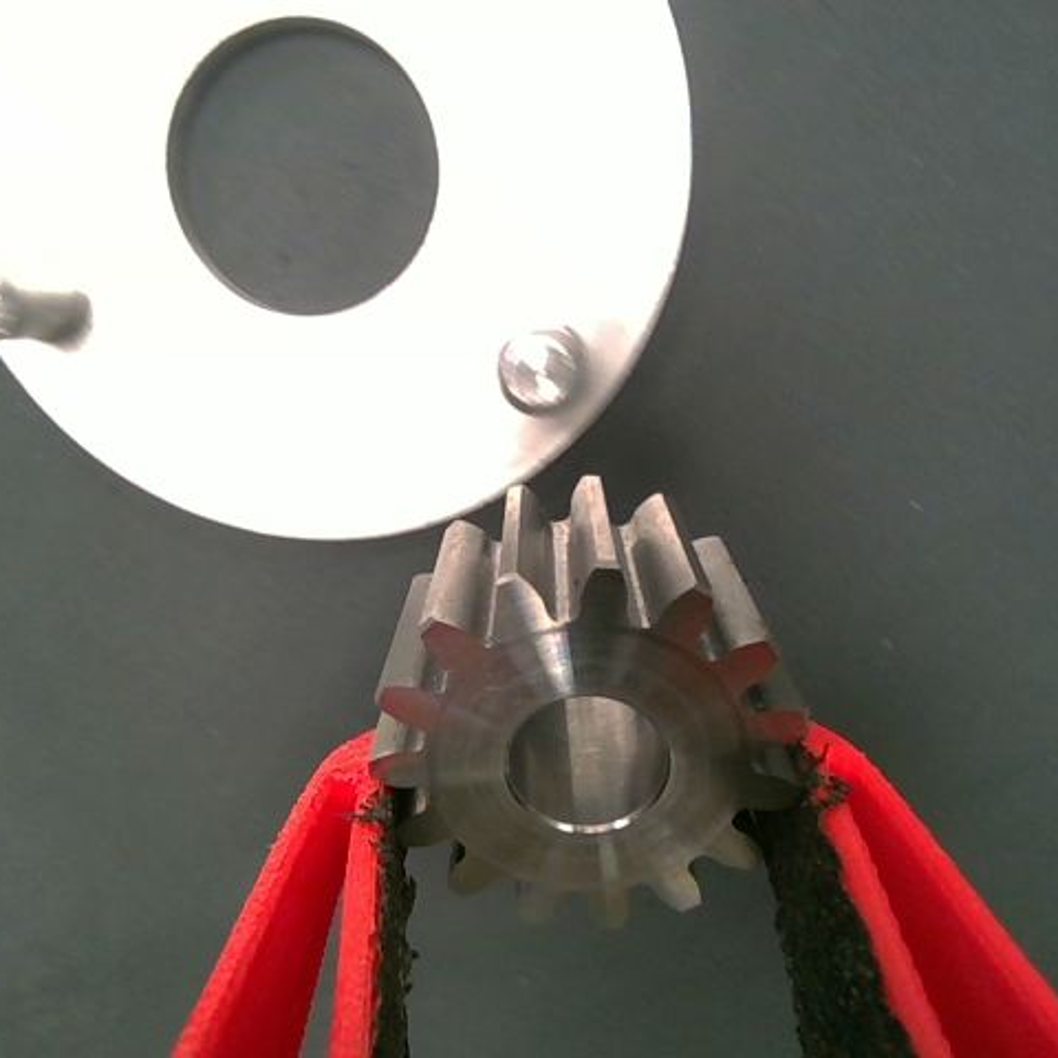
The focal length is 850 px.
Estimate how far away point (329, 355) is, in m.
0.158
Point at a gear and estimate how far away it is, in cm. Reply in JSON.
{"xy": [585, 699], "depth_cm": 8.1}
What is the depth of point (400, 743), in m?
0.080
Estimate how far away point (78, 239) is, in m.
0.153
